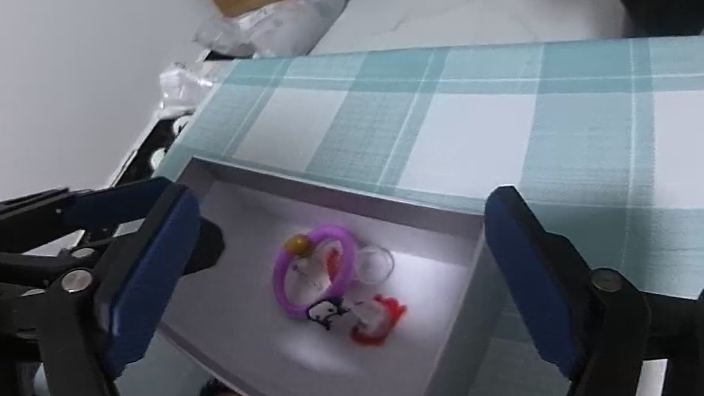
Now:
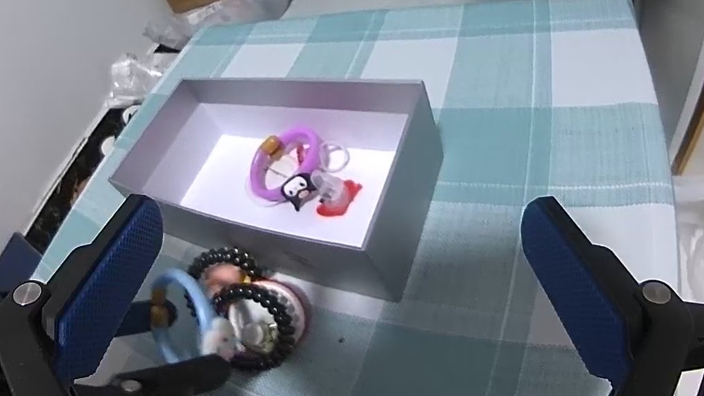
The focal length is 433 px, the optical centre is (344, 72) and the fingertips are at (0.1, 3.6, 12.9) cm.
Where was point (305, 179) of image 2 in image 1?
[335, 305]
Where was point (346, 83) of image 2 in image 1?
[384, 197]
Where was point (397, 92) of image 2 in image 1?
[452, 219]
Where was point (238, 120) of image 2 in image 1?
[260, 204]
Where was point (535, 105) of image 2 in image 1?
[631, 204]
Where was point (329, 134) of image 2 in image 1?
[370, 236]
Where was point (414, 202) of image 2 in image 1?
[468, 359]
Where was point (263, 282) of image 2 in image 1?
out of view
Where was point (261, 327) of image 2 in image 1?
out of view
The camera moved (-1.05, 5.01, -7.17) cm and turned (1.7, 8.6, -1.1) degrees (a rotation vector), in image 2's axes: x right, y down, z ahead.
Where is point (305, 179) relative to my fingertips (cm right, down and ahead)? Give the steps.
Same point in image 1: (335, 305)
Lens distortion: too large to triangulate
Depth ~ 24.6 cm
Right of the camera = (x - centre x) * depth / focal length = (305 - 344) * 24.6 / 433 = -2.2 cm
Down from the camera = (y - centre y) * depth / focal length = (179 - 72) * 24.6 / 433 = 6.1 cm
Offset = (right, down, depth) - fingertips = (-2.2, 6.1, 24.6) - (0.1, 3.6, 12.9) = (-2.3, 2.5, 11.7) cm
Is that point where the fingertips would close? no
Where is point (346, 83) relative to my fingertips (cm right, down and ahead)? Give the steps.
Same point in image 1: (384, 197)
Lens distortion: small
With the camera's turn undone = (384, 197) rotated by (-1.7, -8.6, 1.1) degrees = (316, 211)
Disparity in y = 211 - 83 = 128 px
Pixels from centre = 211 - 72 = 139 px
Depth = (focal length * move down - pixels from centre * move ahead) / disparity = (433 * 5.01 - 139 * (-7.17)) / 128 = (2169.33 - (-996.63)) / 128 = 3165.96 / 128 = 24.7 cm
Right of the camera = (x - centre x) * depth / focal length = (346 - 344) * 24.7 / 433 = 0.1 cm
Down from the camera = (y - centre y) * depth / focal length = (83 - 72) * 24.7 / 433 = 0.6 cm
Offset = (right, down, depth) - fingertips = (0.1, 0.6, 24.7) - (0.1, 3.6, 12.9) = (0.0, -3.0, 11.8) cm
Is that point where the fingertips would close? no
